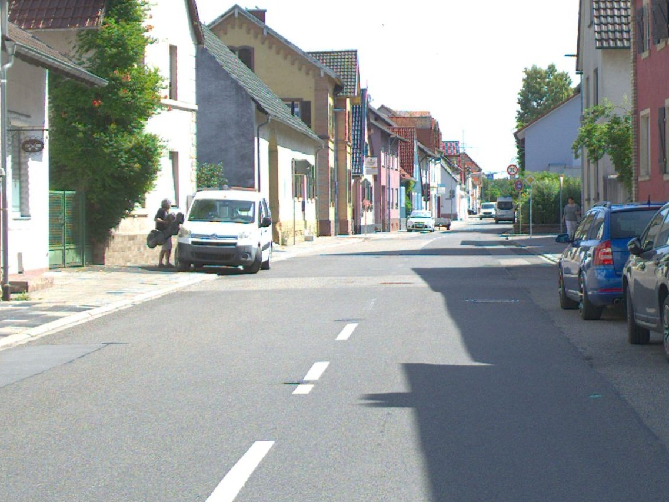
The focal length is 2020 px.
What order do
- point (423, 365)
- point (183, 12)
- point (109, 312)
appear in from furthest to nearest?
point (183, 12), point (109, 312), point (423, 365)

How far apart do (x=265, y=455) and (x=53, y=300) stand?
1883cm

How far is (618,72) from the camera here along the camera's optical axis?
58.4 metres

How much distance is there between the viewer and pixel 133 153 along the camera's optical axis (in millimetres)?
43723

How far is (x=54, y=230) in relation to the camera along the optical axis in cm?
3964

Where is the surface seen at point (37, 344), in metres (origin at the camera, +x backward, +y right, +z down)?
(-22.30, -3.26, 1.02)

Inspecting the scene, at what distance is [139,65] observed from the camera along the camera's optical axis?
4431 cm

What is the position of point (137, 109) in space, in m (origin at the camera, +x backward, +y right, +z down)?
(-44.01, -4.27, -3.05)

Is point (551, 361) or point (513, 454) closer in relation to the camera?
point (513, 454)

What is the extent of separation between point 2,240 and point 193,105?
21583mm

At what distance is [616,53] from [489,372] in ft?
139

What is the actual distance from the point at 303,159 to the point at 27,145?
136 feet

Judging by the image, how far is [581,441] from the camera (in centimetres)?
1280

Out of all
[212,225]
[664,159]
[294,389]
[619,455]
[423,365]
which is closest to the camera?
[619,455]

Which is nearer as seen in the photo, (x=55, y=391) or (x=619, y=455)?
(x=619, y=455)

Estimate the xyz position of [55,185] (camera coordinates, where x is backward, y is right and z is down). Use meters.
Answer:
(-39.75, -5.47, -1.28)

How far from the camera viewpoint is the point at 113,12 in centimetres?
4431

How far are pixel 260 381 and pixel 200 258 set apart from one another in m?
26.6

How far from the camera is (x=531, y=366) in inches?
718

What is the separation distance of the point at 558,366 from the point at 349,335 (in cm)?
420

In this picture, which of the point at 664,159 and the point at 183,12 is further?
the point at 183,12

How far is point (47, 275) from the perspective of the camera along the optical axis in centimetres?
3551

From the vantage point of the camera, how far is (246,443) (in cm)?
1253
